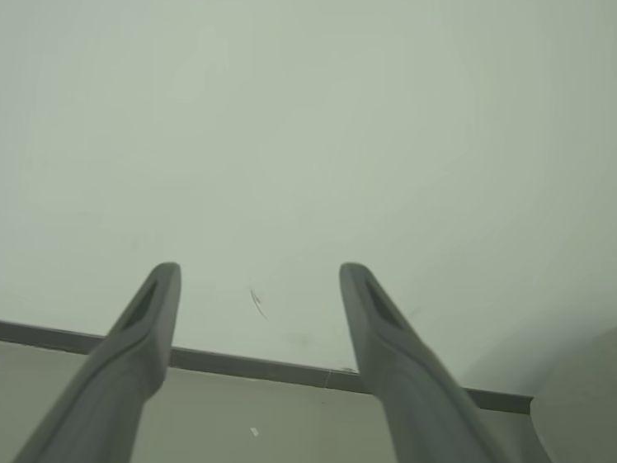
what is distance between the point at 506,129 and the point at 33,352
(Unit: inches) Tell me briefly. My estimate is 31.5 inches.
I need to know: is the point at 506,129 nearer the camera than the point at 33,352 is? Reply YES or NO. YES
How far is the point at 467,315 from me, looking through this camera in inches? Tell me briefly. It's 26.8 inches away.
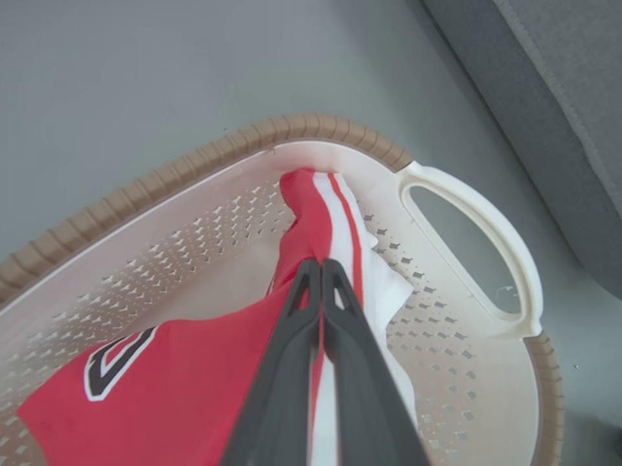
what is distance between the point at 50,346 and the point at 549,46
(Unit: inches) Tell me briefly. My estimate is 15.7 inches.
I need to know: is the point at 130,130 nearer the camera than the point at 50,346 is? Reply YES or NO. NO
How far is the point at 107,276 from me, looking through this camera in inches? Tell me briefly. It's 5.9 inches away.
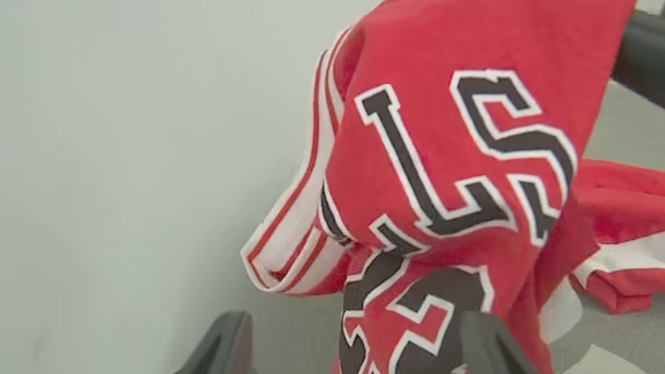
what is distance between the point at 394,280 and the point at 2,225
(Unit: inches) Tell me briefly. My estimate is 16.0 inches.
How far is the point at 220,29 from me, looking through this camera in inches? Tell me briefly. It's 20.9 inches away.
